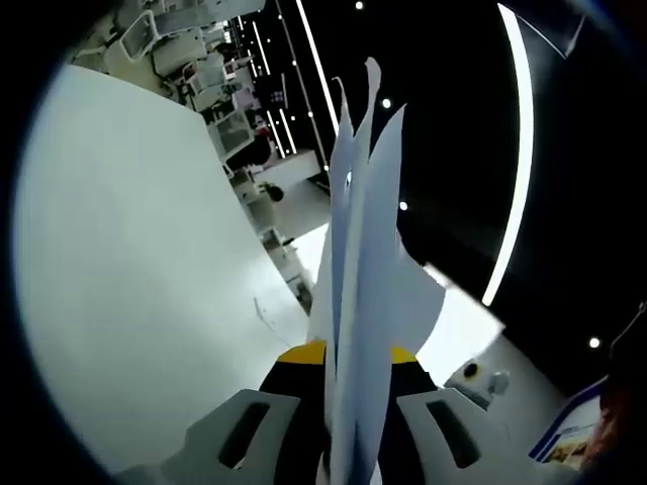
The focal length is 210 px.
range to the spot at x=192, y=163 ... 342 millimetres
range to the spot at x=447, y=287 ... 2981 millimetres
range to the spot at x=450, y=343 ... 2277 millimetres
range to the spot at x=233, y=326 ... 237 millimetres
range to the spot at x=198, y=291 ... 195 millimetres
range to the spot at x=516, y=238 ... 1458 millimetres
